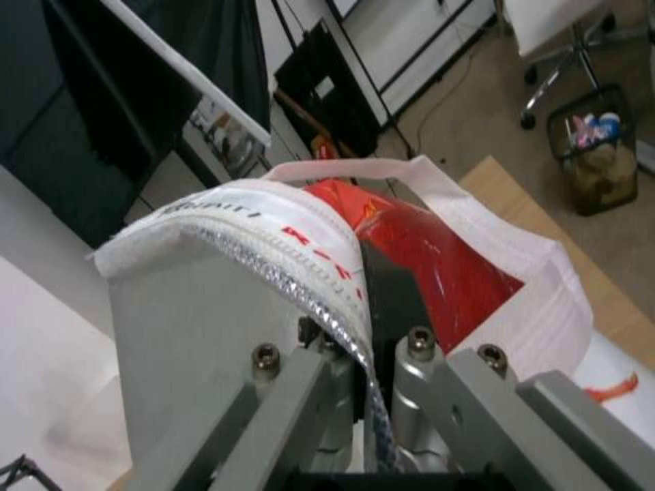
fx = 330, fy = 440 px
[request] Is it the case that the surface at (431, 81) lies farther from the camera than the surface at (469, 149)?
[reply] yes
[request] Is it the case that the surface at (160, 20) lies farther from the camera than the surface at (638, 174)?
[reply] no
[request] The surface at (409, 30) — depth? (Unit: m) Answer in a sentence.
[reply] It's 2.51 metres away.
